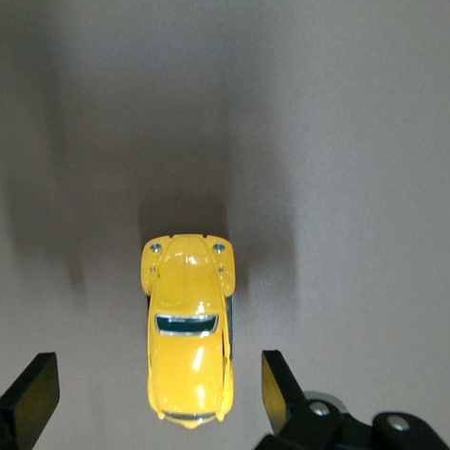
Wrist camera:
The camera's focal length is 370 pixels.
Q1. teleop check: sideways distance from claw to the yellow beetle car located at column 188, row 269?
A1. Probably 1.2 cm to the right.

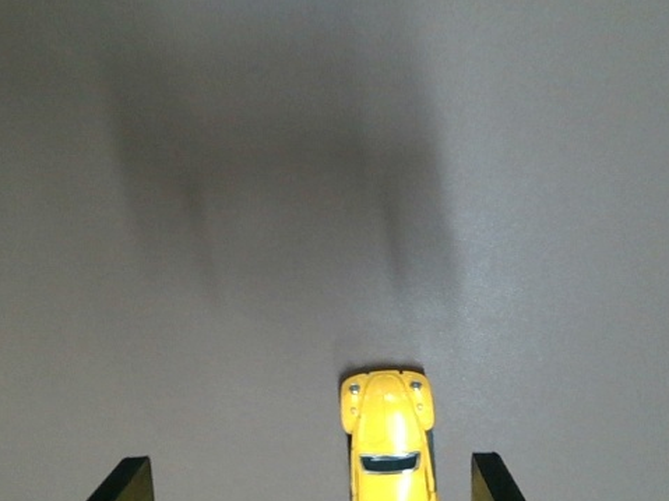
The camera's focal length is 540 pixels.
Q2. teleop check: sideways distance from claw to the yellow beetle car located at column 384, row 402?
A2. Probably 2.7 cm to the right.

